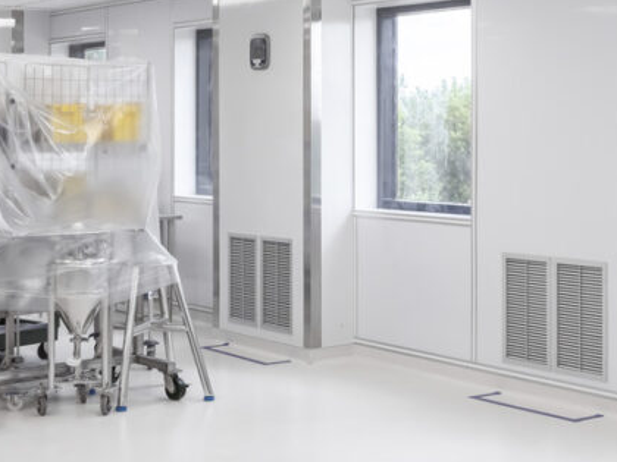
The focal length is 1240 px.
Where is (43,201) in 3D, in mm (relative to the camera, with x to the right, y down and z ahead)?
(-1196, -133, 5686)

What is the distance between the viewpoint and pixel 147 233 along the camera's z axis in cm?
592

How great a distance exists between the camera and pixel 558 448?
16.7 ft

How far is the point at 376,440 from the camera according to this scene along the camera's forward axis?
206 inches

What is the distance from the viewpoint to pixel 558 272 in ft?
19.6

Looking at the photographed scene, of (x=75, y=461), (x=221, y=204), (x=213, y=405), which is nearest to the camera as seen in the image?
(x=75, y=461)

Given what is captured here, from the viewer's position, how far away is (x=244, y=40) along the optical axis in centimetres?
747

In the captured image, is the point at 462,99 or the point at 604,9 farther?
the point at 462,99

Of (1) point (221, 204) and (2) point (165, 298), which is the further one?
(1) point (221, 204)

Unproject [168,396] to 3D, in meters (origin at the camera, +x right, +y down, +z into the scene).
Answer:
(-0.68, 0.81, 6.07)

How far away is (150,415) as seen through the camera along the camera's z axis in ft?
18.8

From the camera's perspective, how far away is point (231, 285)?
788 centimetres

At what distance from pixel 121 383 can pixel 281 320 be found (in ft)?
5.70

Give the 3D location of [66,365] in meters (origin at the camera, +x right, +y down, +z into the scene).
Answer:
(-1.19, 0.67, 6.20)

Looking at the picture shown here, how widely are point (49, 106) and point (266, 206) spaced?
6.50ft

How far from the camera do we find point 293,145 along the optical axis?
7178 mm

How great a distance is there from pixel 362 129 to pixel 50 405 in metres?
2.46

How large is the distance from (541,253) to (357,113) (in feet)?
5.40

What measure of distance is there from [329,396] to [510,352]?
96 cm

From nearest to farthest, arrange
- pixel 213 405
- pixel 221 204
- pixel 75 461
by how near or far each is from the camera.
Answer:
pixel 75 461, pixel 213 405, pixel 221 204

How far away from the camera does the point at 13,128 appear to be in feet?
18.5

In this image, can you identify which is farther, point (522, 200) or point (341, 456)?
point (522, 200)

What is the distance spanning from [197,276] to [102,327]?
279 centimetres
